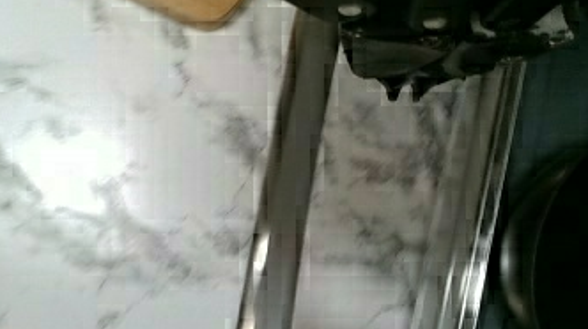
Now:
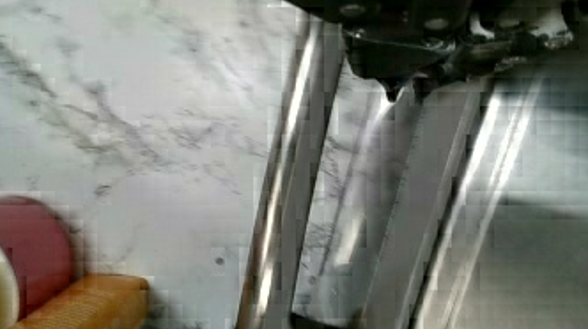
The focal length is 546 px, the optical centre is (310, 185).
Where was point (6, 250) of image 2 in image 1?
out of view
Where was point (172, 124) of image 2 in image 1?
[211, 227]
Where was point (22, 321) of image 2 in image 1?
out of view
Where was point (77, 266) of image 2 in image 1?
out of view
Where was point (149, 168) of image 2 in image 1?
[178, 287]
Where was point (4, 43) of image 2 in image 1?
out of view
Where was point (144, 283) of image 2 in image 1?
out of view
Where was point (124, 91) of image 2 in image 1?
[147, 186]
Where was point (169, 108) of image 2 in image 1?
[207, 207]
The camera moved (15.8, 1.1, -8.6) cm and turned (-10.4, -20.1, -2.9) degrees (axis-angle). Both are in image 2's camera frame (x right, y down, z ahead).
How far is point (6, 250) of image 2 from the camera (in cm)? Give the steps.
Same point in image 1: out of view, so can't triangulate
Depth by eye: about 35.7 cm
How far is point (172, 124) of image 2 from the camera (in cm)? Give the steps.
Same point in image 1: (211, 227)
Lens distortion: small
Without the rotation = (211, 227) rotated by (10.4, 20.1, 2.9) degrees = (406, 126)
Disparity in x = 406 - 172 = 234 px
Pixels from centre = 406 - 310 = 96 px
Depth = (focal length * move right - pixels from centre * move ahead) / disparity = (546 * 15.8 - 96 * (-8.6)) / 234 = (8626.8 - (-825.6)) / 234 = 9452.4 / 234 = 40.4 cm
